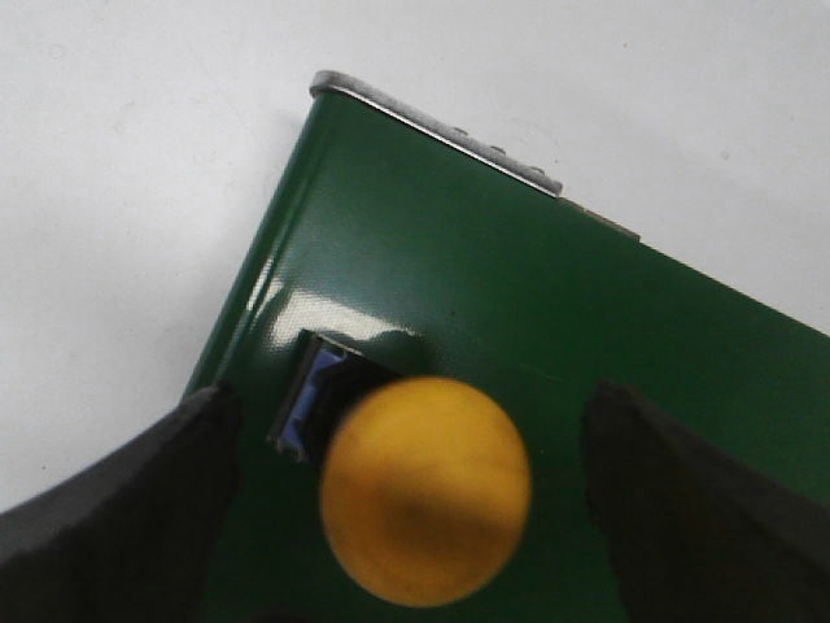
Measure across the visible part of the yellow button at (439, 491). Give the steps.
True span ≈ 4.3 cm
Endpoints: (320, 491), (529, 491)
Span in pixels = 529 − 320 = 209 px
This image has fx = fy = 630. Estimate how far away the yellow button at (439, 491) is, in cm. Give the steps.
Depth = focal length × true span / span in pixels = 630 × 4.3 / 209 = 13.0 cm
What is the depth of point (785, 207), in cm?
30.5
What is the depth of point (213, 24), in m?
0.241
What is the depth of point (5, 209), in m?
0.223
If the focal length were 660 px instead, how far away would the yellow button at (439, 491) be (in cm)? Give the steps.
Depth = focal length × true span / span in pixels = 660 × 4.3 / 209 = 13.6 cm
